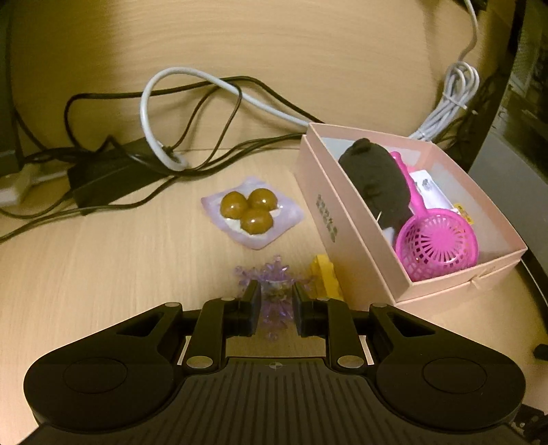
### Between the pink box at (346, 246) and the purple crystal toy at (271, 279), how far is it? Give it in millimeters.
61 mm

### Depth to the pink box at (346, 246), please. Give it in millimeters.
184 mm

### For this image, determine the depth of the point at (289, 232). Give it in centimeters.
23.0 cm

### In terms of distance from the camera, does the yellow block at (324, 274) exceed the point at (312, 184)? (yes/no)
no

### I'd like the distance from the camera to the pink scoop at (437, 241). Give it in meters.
0.183 m

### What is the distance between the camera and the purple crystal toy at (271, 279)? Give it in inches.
7.5 in

